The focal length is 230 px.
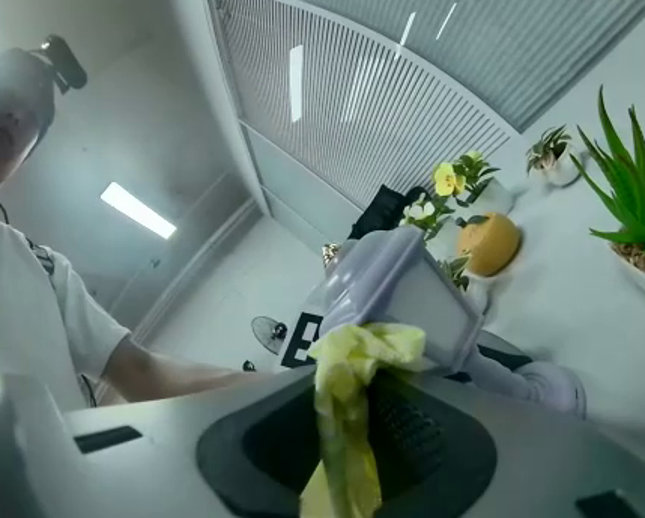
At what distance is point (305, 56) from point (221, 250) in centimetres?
344.2

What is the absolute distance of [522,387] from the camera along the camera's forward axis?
102 mm

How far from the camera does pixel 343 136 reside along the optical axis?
1117 millimetres

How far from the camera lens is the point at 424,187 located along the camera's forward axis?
1.003m

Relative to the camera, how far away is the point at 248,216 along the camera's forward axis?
150.52 inches

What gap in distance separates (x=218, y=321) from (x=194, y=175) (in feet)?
7.395

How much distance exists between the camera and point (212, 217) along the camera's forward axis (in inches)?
136.03

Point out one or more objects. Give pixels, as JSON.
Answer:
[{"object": "yellow cloth", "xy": [343, 472]}]

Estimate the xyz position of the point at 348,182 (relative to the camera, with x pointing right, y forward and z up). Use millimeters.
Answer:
(165, 1457, 507)

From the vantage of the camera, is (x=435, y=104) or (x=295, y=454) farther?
(x=435, y=104)

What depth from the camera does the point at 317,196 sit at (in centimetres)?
196.8

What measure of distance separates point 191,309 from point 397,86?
13.333ft

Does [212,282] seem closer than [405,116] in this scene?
No

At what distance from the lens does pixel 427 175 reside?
93.1cm

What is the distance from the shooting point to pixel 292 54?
2.819 feet

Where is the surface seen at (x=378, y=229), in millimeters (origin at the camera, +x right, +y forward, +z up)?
(299, 1191, 159)

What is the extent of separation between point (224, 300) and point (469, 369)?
3.951 meters

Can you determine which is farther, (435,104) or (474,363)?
(435,104)
